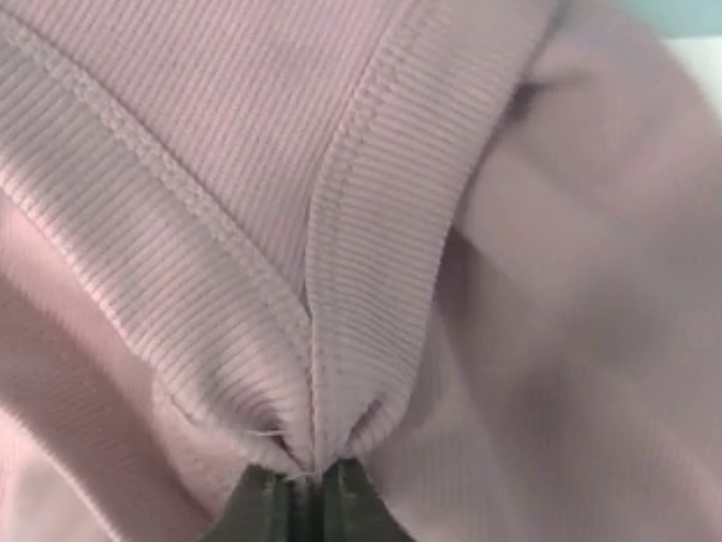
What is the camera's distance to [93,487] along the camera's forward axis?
0.551ft

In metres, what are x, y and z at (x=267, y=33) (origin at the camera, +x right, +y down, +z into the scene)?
(-0.015, -0.036, 0.144)

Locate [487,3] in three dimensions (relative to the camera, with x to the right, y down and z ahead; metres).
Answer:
(0.022, -0.046, 0.163)

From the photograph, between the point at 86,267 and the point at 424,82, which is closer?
the point at 86,267

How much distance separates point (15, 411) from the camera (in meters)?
0.168

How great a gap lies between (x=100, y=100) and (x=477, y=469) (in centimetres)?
9.2

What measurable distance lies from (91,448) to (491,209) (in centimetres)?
8.9

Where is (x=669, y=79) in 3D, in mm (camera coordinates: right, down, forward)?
(55, -34, 169)

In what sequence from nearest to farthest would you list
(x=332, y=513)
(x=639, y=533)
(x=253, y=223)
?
(x=332, y=513) < (x=253, y=223) < (x=639, y=533)

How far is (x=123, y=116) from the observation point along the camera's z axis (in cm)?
13.5

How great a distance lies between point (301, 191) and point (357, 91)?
19mm

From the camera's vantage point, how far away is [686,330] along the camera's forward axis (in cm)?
17.0

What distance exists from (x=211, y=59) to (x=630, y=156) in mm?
79

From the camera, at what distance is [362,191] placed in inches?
5.79

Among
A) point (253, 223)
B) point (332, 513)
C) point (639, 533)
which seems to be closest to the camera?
point (332, 513)

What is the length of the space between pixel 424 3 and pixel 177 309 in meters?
0.066

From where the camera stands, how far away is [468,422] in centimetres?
17.1

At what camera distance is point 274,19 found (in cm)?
14.5

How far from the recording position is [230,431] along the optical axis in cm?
13.2

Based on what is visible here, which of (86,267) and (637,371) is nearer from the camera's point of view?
(86,267)

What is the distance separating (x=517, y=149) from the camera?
0.176 metres

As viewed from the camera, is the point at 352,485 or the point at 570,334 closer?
the point at 352,485

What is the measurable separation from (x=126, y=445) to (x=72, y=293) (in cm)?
3.1
